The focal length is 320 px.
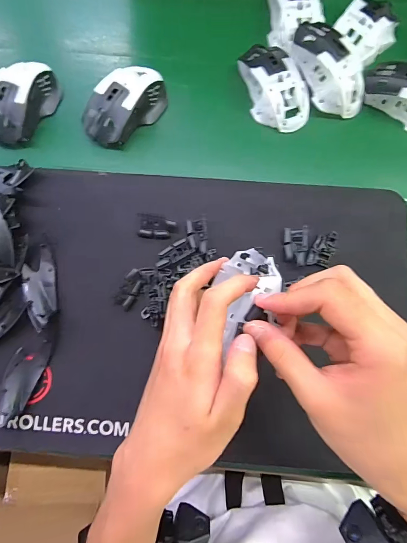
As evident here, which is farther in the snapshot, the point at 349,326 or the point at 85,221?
the point at 85,221

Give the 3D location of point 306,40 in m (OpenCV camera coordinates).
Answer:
(0.117, -0.261, 0.363)

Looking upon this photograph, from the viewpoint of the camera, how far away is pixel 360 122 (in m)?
0.40

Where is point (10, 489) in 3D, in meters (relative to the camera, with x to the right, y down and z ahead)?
(-0.355, 0.400, 0.589)

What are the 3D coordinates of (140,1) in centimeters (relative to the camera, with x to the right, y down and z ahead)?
(-11.7, -50.0, 59.3)

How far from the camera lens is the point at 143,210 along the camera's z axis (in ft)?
1.24

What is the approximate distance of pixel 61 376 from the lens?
34.2cm

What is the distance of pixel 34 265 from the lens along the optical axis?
352 millimetres

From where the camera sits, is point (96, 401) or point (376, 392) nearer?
point (376, 392)

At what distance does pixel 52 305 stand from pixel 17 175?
152 millimetres

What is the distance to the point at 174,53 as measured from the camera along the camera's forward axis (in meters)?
0.65

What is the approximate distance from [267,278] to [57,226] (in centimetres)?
25.4

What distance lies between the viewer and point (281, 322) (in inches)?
9.13

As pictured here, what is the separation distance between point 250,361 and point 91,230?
24.8 cm

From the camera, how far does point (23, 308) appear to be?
0.34m

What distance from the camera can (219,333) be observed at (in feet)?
0.70

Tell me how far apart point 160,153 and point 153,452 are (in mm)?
333

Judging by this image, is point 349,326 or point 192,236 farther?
point 192,236

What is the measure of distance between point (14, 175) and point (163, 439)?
0.32m

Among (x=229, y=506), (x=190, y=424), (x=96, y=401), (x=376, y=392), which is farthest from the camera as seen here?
(x=229, y=506)

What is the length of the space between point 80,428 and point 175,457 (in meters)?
0.16

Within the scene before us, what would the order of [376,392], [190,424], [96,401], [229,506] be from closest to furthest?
1. [376,392]
2. [190,424]
3. [96,401]
4. [229,506]

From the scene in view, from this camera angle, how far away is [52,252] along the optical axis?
0.36 meters
